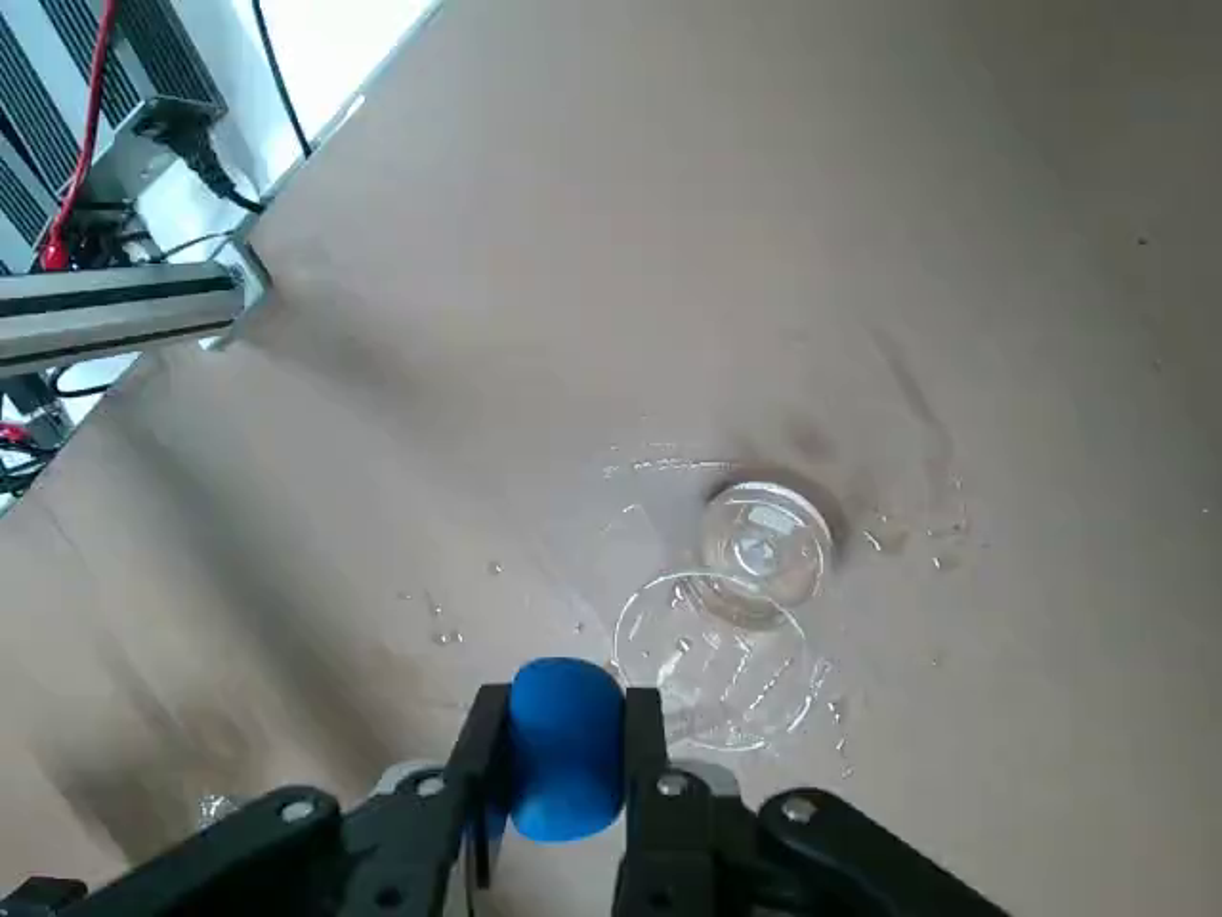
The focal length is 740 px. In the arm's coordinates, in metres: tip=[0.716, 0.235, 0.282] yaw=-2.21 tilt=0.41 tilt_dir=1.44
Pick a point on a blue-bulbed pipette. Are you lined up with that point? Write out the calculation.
Blue-bulbed pipette: pixel (568, 774)
Going straight down, the gripper lands at: (781, 414)
Gap right in the picture: about 0.009 m, ignoring height (the point only appears left of the landing spot because of the viewpoint)
Gap up in the picture: about 0.008 m, ignoring height (the point only appears below the landing spot because of the viewpoint)
Picture right, in the arm's axes = (cos(yaw), sin(yaw)) = (cos(-2.21), sin(-2.21)) = (-0.597, -0.803)
Picture up, in the arm's axes = (-sin(yaw), cos(yaw)) = (0.803, -0.597)
Move = gap right * picture right + gap up * picture up = 0.009 * (-0.597, -0.803) + 0.008 * (0.803, -0.597) = (0.001, -0.012) m
Goal = tip + move = (0.716, 0.235) + (0.001, -0.012) = (0.717, 0.223) m
Distance to move = sqrt(0.001^2 + (-0.012)^2) = 0.012 m
Lined up (within 0.02 m)? 0.012 < 0.02, so yes
